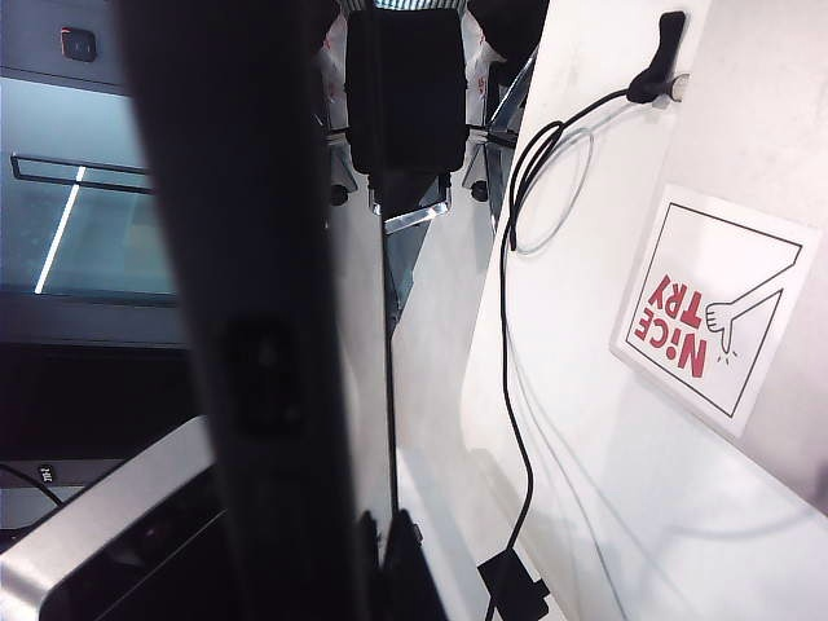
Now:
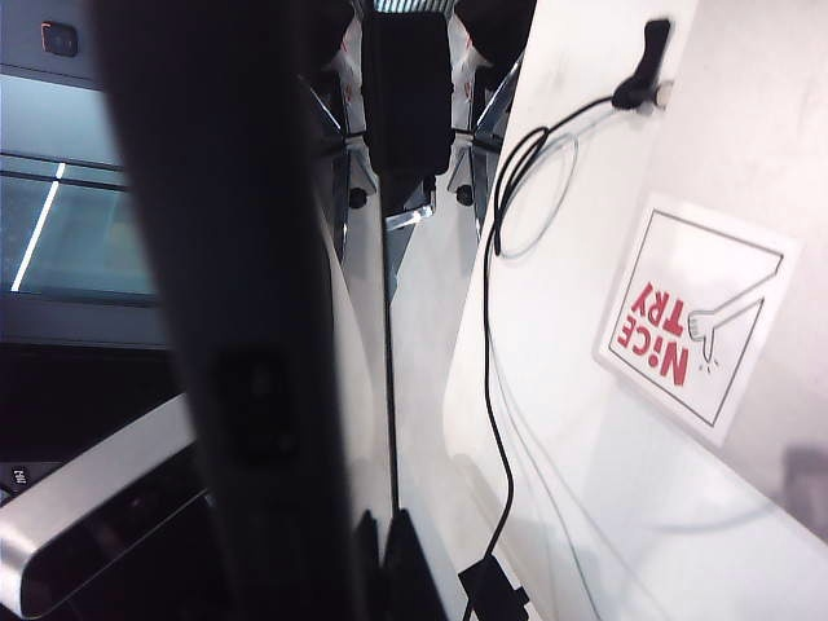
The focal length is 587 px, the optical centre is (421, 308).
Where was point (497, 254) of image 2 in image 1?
[513, 249]
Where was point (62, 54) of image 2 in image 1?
[82, 60]
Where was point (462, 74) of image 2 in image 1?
[476, 70]
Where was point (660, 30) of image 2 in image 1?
[675, 23]
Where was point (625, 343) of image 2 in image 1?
[643, 336]
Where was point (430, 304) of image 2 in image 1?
[446, 301]
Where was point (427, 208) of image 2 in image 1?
[442, 205]
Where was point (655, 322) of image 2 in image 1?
[672, 315]
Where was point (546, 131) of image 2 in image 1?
[561, 125]
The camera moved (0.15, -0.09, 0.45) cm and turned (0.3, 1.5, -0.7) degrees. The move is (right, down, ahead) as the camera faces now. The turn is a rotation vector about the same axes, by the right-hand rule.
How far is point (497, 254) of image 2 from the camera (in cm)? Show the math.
Same point in image 1: (513, 249)
Lens distortion: small
Without the rotation = (513, 249) rotated by (-0.3, -1.5, 0.7) degrees = (498, 253)
Disparity in x = 498 - 497 = 1 px, too small to triangulate
Depth by eye ≈ 47.3 cm
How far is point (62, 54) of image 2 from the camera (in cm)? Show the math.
Same point in image 1: (82, 60)
Lens distortion: small
Without the rotation = (82, 60) rotated by (-0.3, -1.5, 0.7) degrees = (65, 56)
Disparity in x = 65 - 62 = 3 px, too small to triangulate
Depth by eye ≈ 159.2 cm
